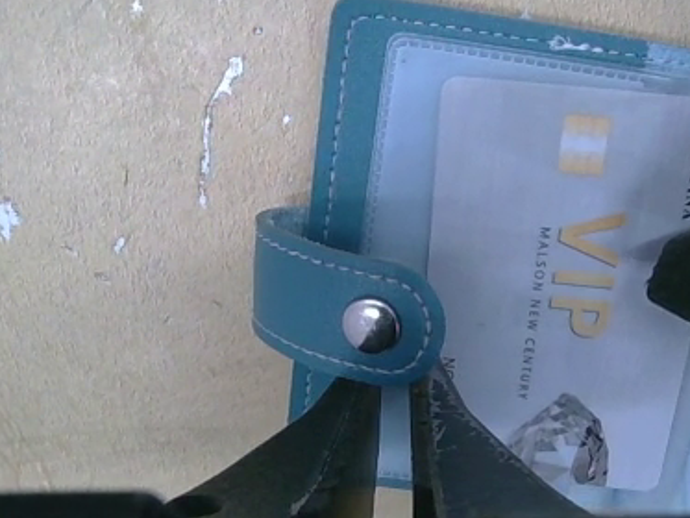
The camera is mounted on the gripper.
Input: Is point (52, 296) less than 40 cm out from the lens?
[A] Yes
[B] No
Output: A
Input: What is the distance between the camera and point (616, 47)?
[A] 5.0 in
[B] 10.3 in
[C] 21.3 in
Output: A
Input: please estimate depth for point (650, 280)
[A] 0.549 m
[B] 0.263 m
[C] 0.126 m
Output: C
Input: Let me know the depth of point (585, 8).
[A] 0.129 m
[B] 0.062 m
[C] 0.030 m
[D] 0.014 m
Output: A
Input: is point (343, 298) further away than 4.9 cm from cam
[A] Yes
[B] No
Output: A
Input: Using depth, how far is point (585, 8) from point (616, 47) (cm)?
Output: 1.0 cm
